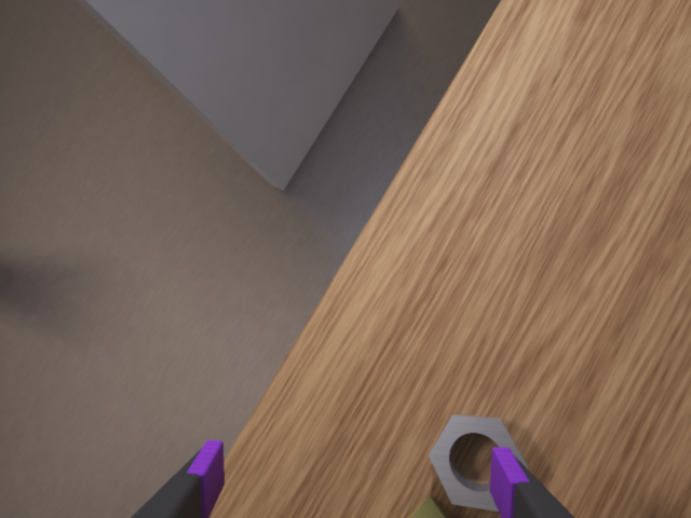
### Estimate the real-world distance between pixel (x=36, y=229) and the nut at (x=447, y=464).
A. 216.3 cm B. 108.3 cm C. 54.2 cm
A

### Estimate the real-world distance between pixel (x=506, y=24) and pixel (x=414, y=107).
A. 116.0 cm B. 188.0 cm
A

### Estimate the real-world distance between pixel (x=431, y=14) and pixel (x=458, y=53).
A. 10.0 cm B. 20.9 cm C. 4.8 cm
B

